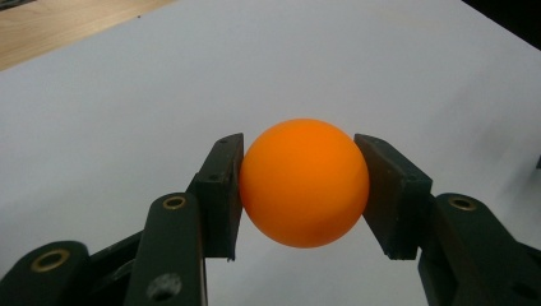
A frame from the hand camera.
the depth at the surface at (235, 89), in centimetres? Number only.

27.0

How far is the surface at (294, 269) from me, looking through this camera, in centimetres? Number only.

20.4

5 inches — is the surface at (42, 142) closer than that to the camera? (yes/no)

No

